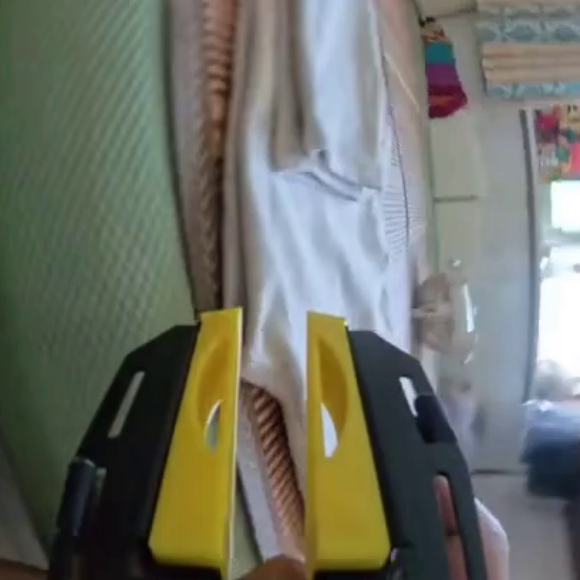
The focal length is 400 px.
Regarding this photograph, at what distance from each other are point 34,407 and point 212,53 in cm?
33.2

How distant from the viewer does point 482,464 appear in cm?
249.5

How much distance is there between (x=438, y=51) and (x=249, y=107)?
2490mm

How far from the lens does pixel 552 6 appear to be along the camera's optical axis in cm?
172.3

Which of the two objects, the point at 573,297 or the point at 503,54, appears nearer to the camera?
the point at 503,54

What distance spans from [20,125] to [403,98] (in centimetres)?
138.3

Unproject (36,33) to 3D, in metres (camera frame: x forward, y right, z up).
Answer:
(0.219, -0.180, 0.189)

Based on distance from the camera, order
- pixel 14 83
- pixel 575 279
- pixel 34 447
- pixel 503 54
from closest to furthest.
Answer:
pixel 14 83 → pixel 34 447 → pixel 503 54 → pixel 575 279

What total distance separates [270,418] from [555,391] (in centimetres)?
268.3

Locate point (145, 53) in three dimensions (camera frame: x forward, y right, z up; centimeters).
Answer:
(26.0, -10.6, 18.0)

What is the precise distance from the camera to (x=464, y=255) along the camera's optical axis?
2.386 metres

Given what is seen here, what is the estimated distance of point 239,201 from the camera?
0.341 m

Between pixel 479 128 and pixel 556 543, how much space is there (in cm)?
249.2

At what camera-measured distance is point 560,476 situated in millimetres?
1898

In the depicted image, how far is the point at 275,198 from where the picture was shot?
0.368m

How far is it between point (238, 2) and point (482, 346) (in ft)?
8.391

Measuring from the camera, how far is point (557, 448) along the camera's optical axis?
1.897 m

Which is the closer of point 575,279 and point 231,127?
point 231,127

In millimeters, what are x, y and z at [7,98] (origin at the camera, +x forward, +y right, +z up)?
(224, -199, 140)

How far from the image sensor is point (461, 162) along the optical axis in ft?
7.499

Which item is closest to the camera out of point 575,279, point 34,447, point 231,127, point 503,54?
point 34,447

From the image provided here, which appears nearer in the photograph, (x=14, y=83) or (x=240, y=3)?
(x=14, y=83)

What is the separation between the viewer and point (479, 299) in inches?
94.72
